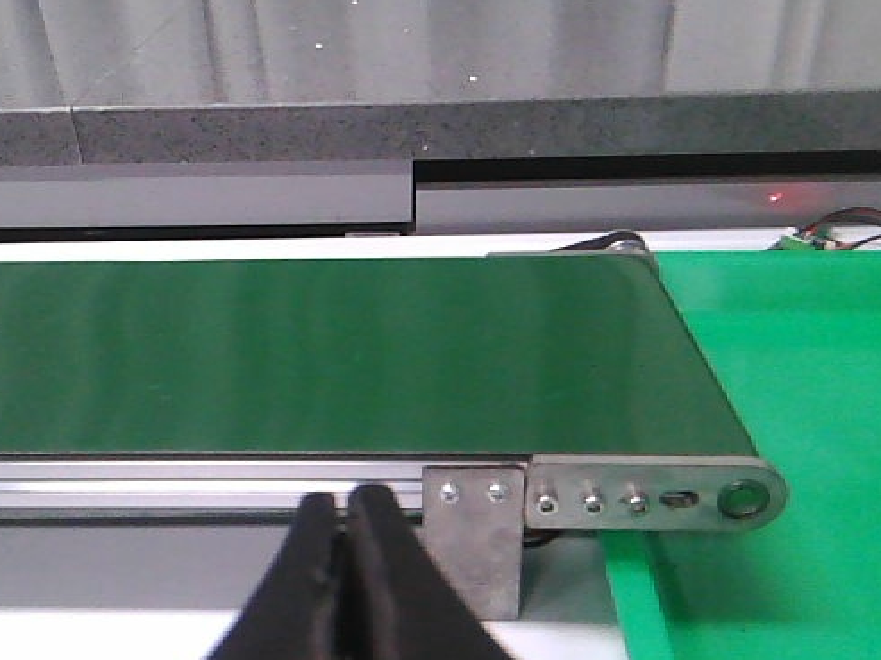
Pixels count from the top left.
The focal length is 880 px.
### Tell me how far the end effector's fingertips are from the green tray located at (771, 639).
About 0.247 m.

